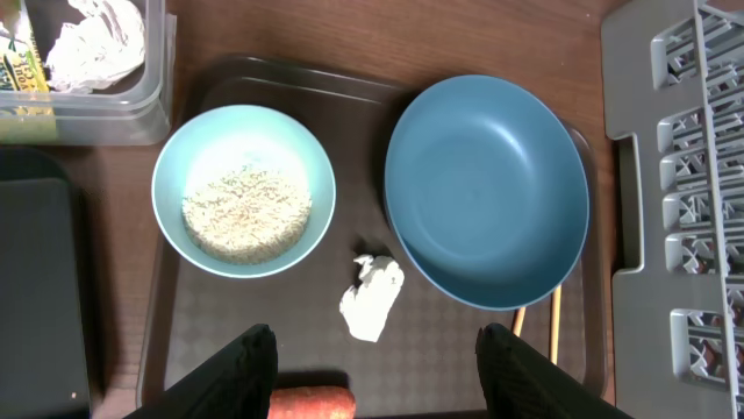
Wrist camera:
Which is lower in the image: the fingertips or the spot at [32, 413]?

the spot at [32, 413]

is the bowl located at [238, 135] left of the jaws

yes

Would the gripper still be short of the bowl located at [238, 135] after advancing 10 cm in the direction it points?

yes

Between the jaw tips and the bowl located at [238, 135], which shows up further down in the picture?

the jaw tips

